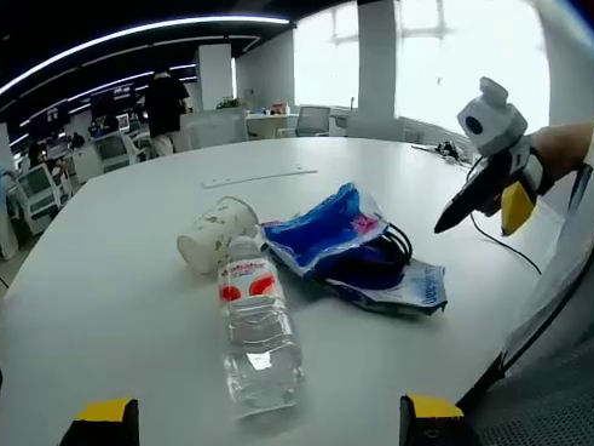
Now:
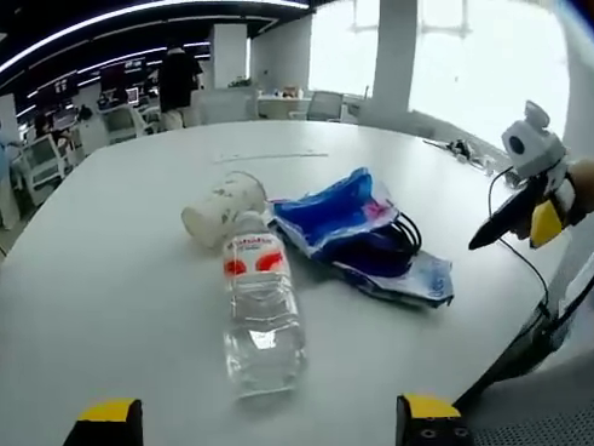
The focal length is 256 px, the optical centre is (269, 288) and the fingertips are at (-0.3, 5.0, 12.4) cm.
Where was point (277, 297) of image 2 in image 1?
[271, 319]
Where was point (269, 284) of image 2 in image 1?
[263, 307]
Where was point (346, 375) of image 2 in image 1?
[345, 387]
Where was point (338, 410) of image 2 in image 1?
[338, 422]
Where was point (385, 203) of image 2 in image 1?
[373, 216]
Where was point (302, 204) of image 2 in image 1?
[292, 225]
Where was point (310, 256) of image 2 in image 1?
[302, 276]
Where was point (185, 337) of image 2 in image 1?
[186, 361]
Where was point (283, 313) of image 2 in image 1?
[277, 334]
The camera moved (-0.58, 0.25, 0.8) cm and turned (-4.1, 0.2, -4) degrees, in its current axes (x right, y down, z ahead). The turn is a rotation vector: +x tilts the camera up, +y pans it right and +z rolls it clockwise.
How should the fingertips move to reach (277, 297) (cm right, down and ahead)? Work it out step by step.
Match in image 1: (271, 319)
Lens distortion: small
With the camera's turn undone = (271, 319) rotated by (4.1, -0.2, 4) degrees = (269, 301)
Parallax in x = 269 - 277 = -8 px, too small to triangulate
Depth by eye: about 17.0 cm
Right of the camera = (x - centre x) * depth / focal length = (277 - 269) * 17.0 / 256 = 0.5 cm
Down from the camera = (y - centre y) * depth / focal length = (297 - 288) * 17.0 / 256 = 0.6 cm
Offset = (right, down, depth) - fingertips = (0.5, 0.6, 17.0) - (-0.3, 5.0, 12.4) = (0.8, -4.4, 4.6) cm
Between the fingers? no
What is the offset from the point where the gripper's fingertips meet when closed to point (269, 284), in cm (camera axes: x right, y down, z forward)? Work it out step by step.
Match in image 1: (263, 307)
Lens distortion: small
With the camera's turn undone = (263, 307) rotated by (4.1, -0.2, 4) degrees = (261, 288)
Parallax in x = 261 - 269 = -8 px, too small to triangulate
Depth by eye: about 17.1 cm
Right of the camera = (x - centre x) * depth / focal length = (269 - 269) * 17.1 / 256 = 0.0 cm
Down from the camera = (y - centre y) * depth / focal length = (284 - 288) * 17.1 / 256 = -0.3 cm
Offset = (right, down, depth) - fingertips = (0.0, -0.3, 17.1) - (-0.3, 5.0, 12.4) = (0.3, -5.3, 4.7) cm
Between the fingers? no
